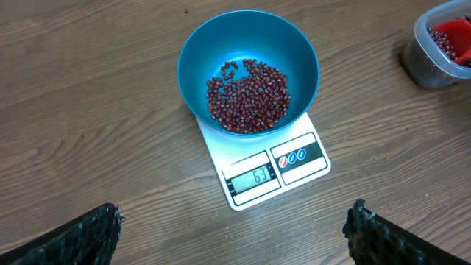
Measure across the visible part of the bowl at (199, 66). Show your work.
Real size ≈ 16.8 cm
Edge pixels: (177, 66), (319, 79)
Size in the image = √((319 - 177)² + (79 - 66)²) = 143 px
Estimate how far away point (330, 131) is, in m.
0.366
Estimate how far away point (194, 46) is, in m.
0.299
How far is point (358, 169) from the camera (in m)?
0.350
